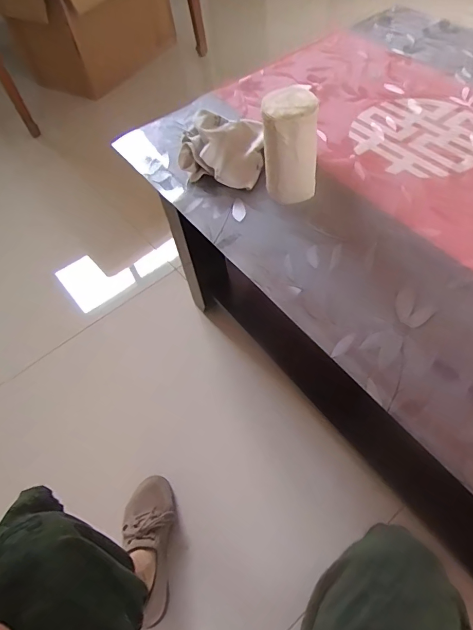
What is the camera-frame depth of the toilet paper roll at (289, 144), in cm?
51.6
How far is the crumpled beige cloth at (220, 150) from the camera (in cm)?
59.2
